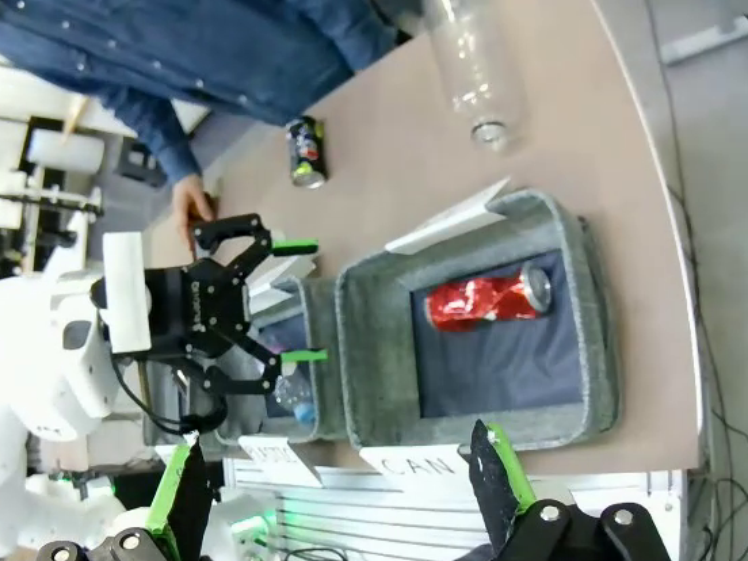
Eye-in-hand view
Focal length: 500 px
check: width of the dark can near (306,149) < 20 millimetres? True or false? false
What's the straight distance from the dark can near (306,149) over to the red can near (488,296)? ~408 millimetres
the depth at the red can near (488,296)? ~483 millimetres
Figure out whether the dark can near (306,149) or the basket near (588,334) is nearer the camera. the basket
